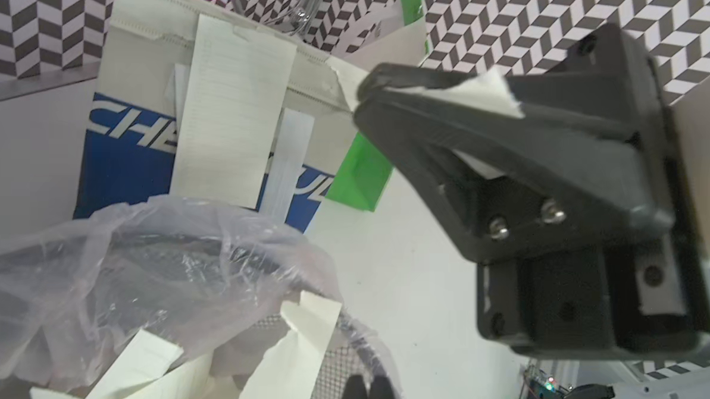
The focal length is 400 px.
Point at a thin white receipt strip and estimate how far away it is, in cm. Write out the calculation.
Location: (241, 61)
Edge pixels: (185, 104), (277, 121)
Apparent size = sqrt((277 - 185)**2 + (121 - 104)**2) = 94 px
Physical size ~ 6.7 cm
Distance = focal length * physical size / apparent size = 400 * 6.7 / 94 = 28.5 cm
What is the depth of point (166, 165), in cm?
31.4
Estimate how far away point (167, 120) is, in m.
0.297
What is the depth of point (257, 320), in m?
0.212
